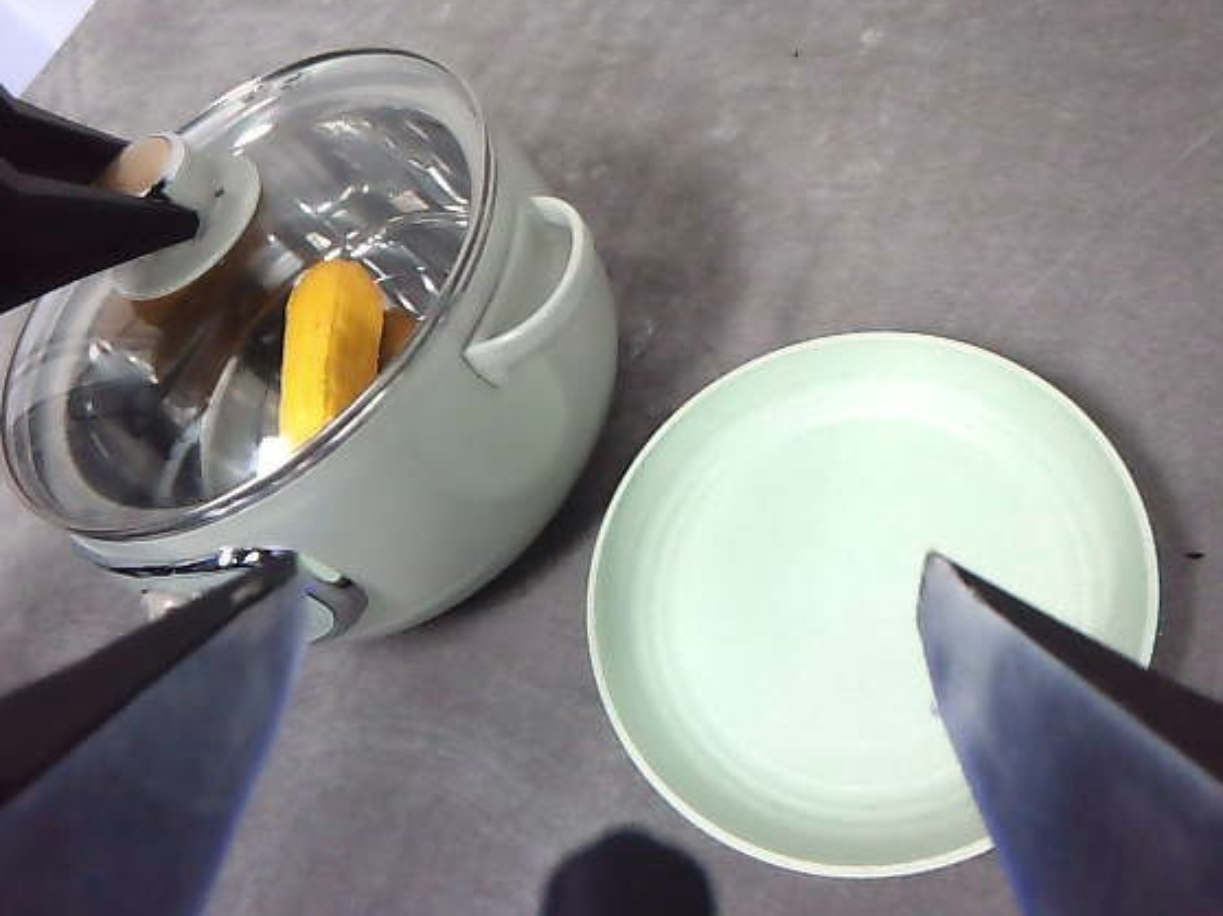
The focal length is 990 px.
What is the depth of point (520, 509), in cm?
39.3
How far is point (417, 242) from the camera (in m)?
0.486
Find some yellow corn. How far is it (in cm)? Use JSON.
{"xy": [329, 345], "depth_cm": 43.4}
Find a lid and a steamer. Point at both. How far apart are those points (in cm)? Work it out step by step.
Lid: pixel (399, 150), depth ≈ 45.3 cm
Steamer: pixel (465, 456), depth ≈ 36.1 cm
Offset in the image plane ≈ 14.1 cm
Depth offset = 45.3 - 36.1 = 9.2 cm
Distance = √(offset in the image plane² + depth offset²) = √(14.1² + 9.2²) = 16.8 cm
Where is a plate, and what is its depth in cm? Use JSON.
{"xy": [871, 588], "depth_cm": 36.3}
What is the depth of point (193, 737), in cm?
8.3
